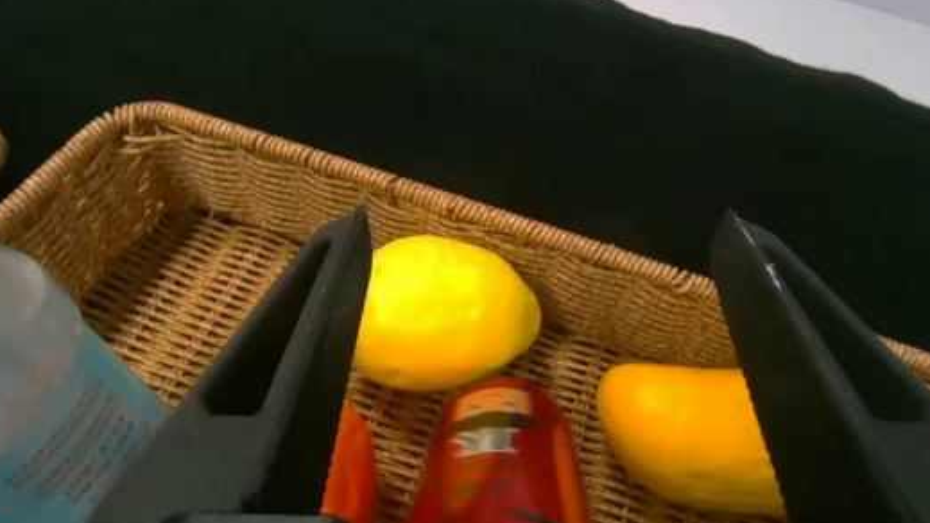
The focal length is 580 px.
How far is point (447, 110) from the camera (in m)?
0.39
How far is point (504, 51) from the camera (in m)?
0.43
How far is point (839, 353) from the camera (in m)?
0.09
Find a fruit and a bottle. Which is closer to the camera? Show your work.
Fruit: pixel (676, 411), depth: about 23.1 cm
Bottle: pixel (43, 414), depth: about 13.7 cm
Comparison: 13.7 < 23.1
Answer: bottle
